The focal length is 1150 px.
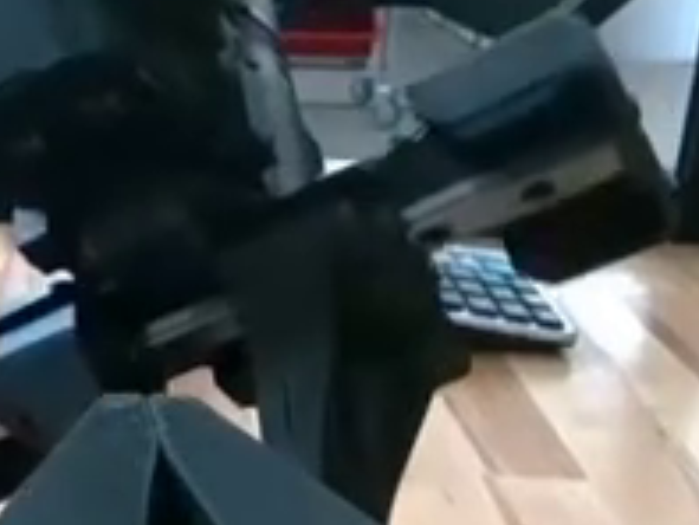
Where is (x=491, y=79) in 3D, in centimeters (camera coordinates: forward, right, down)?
(21.9, 2.4, -3.3)

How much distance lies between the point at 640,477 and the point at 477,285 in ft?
0.517

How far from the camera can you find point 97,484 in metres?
0.082

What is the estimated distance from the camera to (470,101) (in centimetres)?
21.9

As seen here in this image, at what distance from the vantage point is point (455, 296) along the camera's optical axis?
2.048 feet

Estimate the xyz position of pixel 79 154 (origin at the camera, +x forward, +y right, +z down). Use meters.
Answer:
(0.223, -0.053, -0.021)

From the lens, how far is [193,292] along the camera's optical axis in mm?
239

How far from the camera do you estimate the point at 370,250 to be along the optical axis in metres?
0.221

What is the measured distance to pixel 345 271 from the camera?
21.9 cm

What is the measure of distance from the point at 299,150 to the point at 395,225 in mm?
38

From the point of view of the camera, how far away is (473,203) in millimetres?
233

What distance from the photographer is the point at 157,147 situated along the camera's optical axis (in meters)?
0.227

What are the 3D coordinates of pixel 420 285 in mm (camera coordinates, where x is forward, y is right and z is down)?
(230, 12, 4)

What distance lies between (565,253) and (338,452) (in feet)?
0.230

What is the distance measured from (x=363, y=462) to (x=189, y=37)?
8.7 centimetres

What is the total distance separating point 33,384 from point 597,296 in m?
0.517

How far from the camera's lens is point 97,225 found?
233 millimetres
